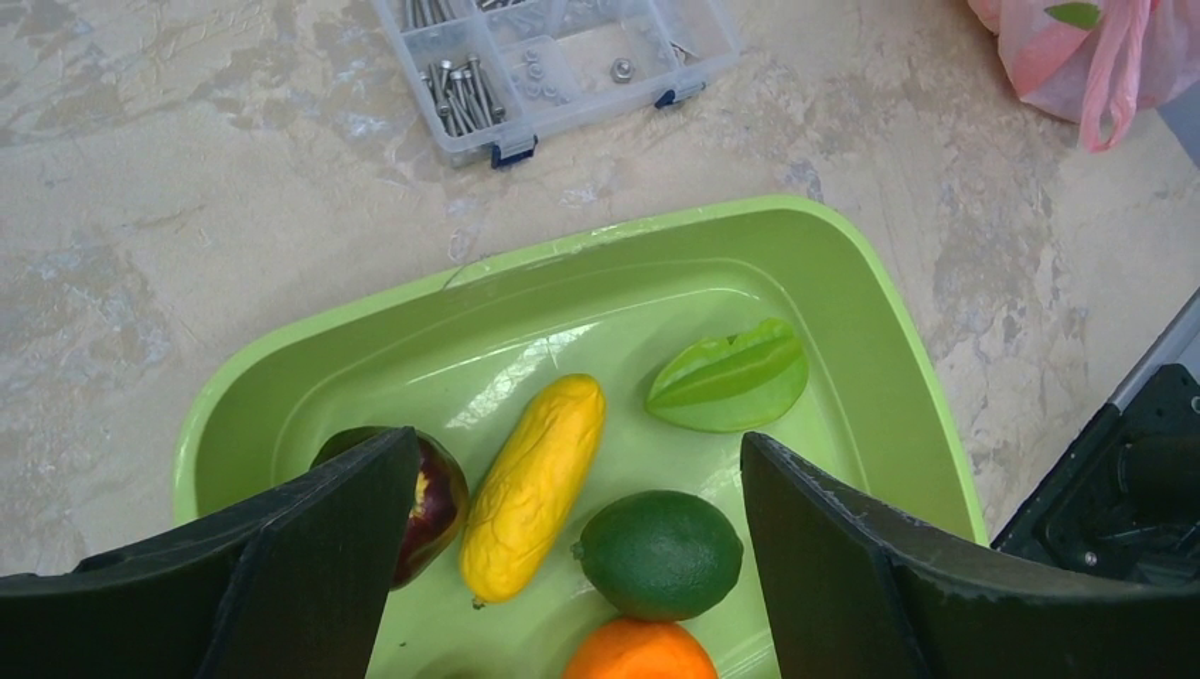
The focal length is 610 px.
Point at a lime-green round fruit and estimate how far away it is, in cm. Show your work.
Location: (655, 550)
Edge pixels: (611, 504), (713, 606)
Size in the image = √((713 - 611)² + (606 - 504)²) = 144 px
Real size ≈ 7.1 cm
Distance from the camera = focal length · real size / size in the image = 610 · 7.1 / 144 = 30.1 cm
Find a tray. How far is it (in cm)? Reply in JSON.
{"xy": [430, 357], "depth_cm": 32.6}
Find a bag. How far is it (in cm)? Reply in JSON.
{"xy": [1118, 62], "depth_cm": 41.4}
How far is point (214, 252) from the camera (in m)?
0.32
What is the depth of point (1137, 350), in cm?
47.9
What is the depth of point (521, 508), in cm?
29.0
